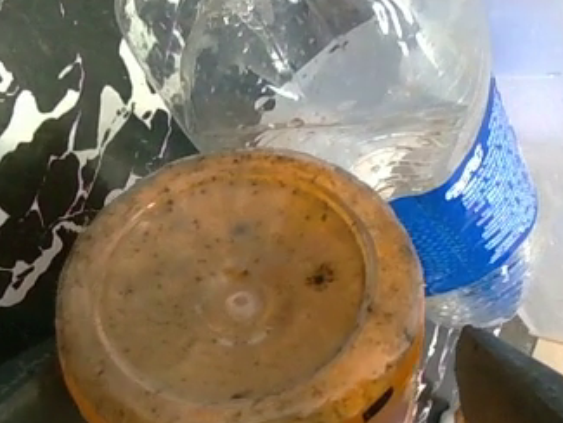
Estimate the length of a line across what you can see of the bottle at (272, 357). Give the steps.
Physical size: about 5.7 cm
Edges: (59, 357), (420, 357)
Size in the image = 420 - 59 = 361 px
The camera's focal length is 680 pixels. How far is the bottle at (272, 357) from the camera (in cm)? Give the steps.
Distance from the camera = focal length * physical size / size in the image = 680 * 5.7 / 361 = 10.7 cm
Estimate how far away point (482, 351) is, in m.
0.134
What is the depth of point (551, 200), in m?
0.266
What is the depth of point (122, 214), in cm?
11.7
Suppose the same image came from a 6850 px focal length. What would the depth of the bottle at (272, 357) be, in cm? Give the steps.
Distance from the camera = focal length * physical size / size in the image = 6850 * 5.7 / 361 = 108.2 cm
